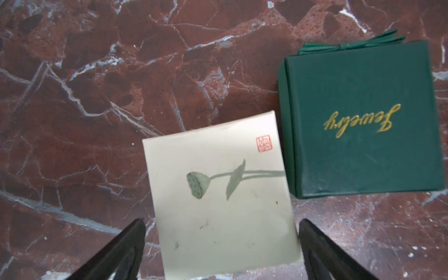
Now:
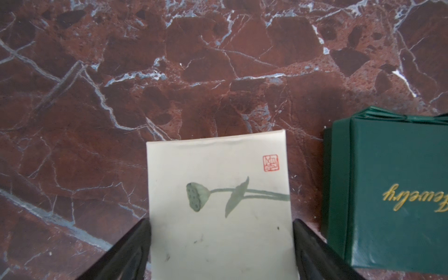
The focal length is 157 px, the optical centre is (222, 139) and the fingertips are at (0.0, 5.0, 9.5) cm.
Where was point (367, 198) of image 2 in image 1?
[309, 130]
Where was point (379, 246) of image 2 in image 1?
[325, 175]
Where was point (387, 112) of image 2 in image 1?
[321, 46]
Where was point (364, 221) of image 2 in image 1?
[309, 153]
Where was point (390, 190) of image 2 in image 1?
[330, 119]
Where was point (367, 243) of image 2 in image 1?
[314, 174]
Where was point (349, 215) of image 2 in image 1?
[294, 149]
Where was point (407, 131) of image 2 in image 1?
[341, 59]
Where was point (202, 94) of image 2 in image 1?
[158, 70]
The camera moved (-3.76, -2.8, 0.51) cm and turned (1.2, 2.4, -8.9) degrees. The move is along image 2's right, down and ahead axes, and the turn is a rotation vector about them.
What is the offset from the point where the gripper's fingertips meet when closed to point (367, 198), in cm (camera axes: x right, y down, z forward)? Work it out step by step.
Same point in image 1: (309, 130)
Lens distortion: small
Corrected for the turn = (309, 130) rotated by (-1.2, -2.4, 8.9) degrees = (301, 146)
Shift in x = 301 − 367 = -66 px
Pixels from centre = 301 − 222 = 79 px
Depth = (focal length × move right − pixels from centre × move ahead) / shift = (157 × (-3.76) − 79 × 0.51) / (-66) = (-590.32 − 40.29) / (-66) = -630.61 / (-66) = 9.6 cm
Right of the camera ≈ 8.8 cm
Down from the camera ≈ 3.4 cm
Offset = (right, down, depth) − fingertips = (8.8, 3.4, 9.6) − (0.0, 5.0, 9.5) = (8.8, -1.6, 0.1) cm
Is that point where the fingertips would close? no
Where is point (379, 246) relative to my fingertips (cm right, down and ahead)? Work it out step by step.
Same point in image 1: (325, 175)
Lens distortion: small
Corrected for the turn = (325, 175) rotated by (-1.2, -2.4, 8.9) degrees = (310, 192)
Shift in x = 310 − 379 = -69 px
Pixels from centre = 310 − 222 = 88 px
Depth = (focal length × move right − pixels from centre × move ahead) / shift = (157 × (-3.76) − 88 × 0.51) / (-69) = (-590.32 − 44.88) / (-69) = -635.2 / (-69) = 9.2 cm
Right of the camera ≈ 9.2 cm
Down from the camera ≈ 5.9 cm
Offset = (right, down, depth) − fingertips = (9.2, 5.9, 9.2) − (0.0, 5.0, 9.5) = (9.2, 0.9, -0.3) cm
Is that point where the fingertips would close? no
